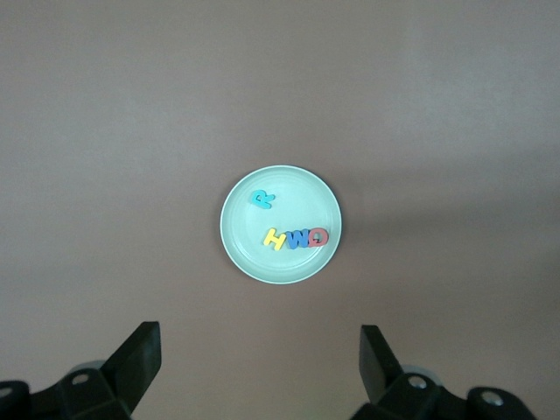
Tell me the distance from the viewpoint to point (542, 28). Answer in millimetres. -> 547 mm
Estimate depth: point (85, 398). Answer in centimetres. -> 9.5 cm
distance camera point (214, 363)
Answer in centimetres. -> 62.3 cm
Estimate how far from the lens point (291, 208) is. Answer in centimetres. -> 57.7 cm
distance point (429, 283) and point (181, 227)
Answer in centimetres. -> 45.1 cm
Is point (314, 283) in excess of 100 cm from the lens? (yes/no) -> no
